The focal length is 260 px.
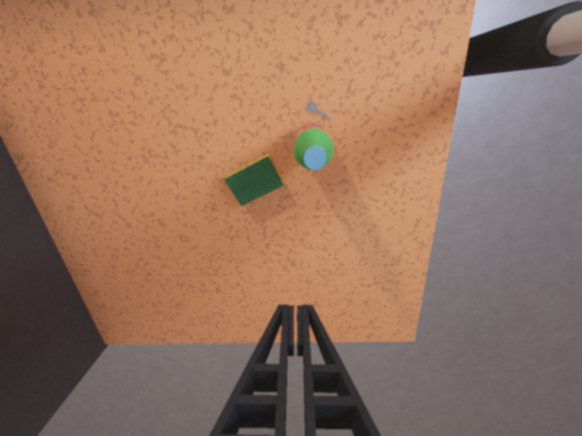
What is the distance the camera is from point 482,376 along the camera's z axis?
74.46 inches

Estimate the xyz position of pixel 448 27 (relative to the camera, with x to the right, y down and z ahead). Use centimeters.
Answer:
(26.9, -32.5, 45.1)

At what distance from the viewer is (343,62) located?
479 millimetres

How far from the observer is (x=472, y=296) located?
1601mm

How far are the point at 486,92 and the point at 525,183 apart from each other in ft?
1.665

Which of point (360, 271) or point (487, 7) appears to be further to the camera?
point (487, 7)

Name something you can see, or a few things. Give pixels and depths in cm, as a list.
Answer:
- key (315, 108): 51.0 cm
- sponge (255, 180): 55.0 cm
- bottle (313, 140): 37.9 cm

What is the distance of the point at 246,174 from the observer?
54.5 cm

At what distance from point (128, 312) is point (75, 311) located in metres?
0.129

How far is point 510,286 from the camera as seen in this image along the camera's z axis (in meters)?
1.559

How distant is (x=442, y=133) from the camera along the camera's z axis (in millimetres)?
522

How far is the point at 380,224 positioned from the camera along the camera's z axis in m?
0.611

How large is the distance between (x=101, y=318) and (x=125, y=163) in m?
0.497

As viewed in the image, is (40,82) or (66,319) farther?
(66,319)

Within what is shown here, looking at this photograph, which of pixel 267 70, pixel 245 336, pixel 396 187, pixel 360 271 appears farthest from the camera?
pixel 245 336

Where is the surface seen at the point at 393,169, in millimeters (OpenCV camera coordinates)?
(215, -102, 556)

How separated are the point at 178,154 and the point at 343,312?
0.574 metres

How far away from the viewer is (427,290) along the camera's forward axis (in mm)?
1595
